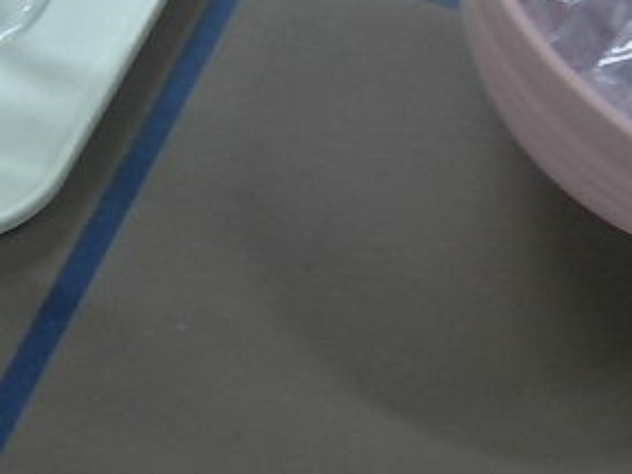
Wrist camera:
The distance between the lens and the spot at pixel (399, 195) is 34 cm.
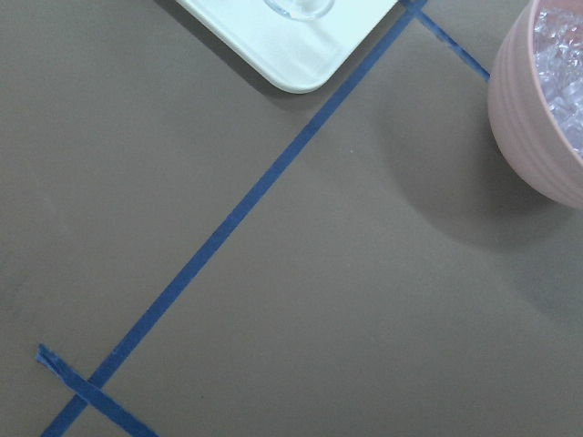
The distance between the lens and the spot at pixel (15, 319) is 26 cm.
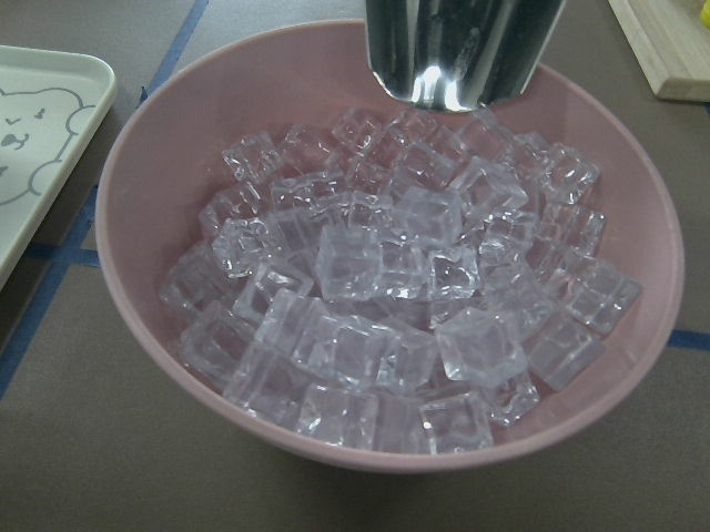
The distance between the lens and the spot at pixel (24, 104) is 33 cm.
